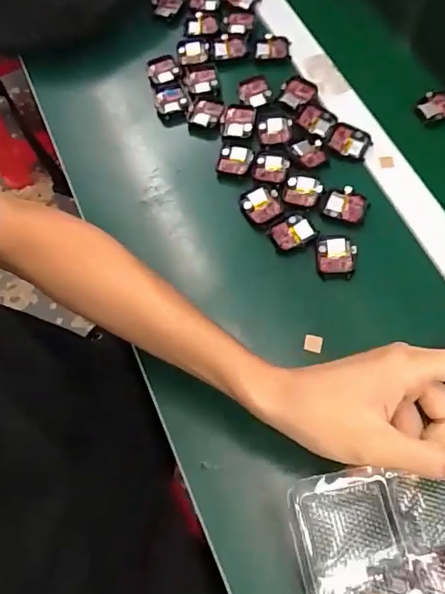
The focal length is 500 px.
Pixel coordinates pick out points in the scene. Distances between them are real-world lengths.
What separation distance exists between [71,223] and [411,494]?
327mm

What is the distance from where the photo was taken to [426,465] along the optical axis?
0.287 m

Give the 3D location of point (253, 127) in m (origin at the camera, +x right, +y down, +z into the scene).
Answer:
(0.034, -0.189, 0.565)

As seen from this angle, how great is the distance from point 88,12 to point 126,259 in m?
0.404

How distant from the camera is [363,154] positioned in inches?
21.41

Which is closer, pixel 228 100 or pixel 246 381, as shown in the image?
pixel 246 381

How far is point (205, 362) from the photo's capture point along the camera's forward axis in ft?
1.184

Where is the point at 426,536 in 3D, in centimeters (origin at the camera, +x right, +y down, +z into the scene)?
(12.4, 14.6, 30.1)

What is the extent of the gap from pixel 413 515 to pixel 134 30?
622 mm

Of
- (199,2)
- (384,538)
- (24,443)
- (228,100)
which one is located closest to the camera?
(384,538)

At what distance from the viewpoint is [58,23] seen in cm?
63.6

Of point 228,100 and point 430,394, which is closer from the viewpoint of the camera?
point 430,394

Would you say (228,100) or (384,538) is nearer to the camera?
(384,538)

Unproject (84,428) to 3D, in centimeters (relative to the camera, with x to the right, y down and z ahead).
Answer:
(-12.5, 11.9, 45.1)

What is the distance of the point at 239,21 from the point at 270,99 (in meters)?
0.137

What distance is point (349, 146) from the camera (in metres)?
0.546

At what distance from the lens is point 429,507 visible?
1.006 ft

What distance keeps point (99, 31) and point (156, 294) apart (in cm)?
43.0

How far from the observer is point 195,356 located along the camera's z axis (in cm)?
36.7

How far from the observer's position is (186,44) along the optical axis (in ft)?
2.051

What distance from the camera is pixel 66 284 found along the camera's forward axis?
1.322ft

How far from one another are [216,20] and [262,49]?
0.083m

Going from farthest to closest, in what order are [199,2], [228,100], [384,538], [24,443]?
1. [199,2]
2. [228,100]
3. [24,443]
4. [384,538]
